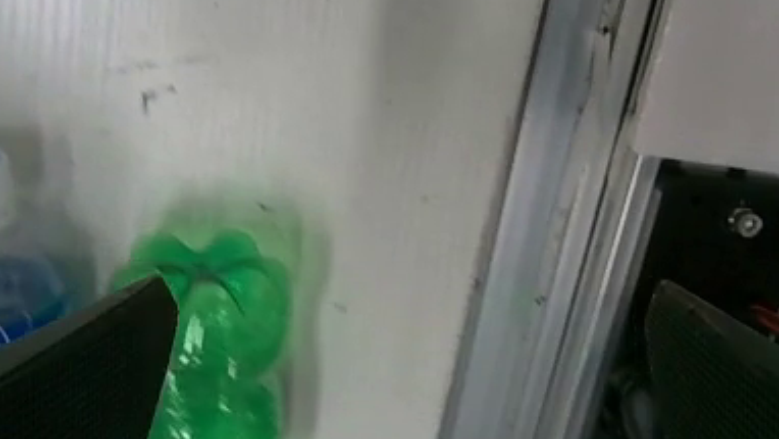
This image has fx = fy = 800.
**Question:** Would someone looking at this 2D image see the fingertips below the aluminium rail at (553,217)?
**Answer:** yes

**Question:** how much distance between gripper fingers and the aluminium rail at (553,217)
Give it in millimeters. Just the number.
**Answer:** 174

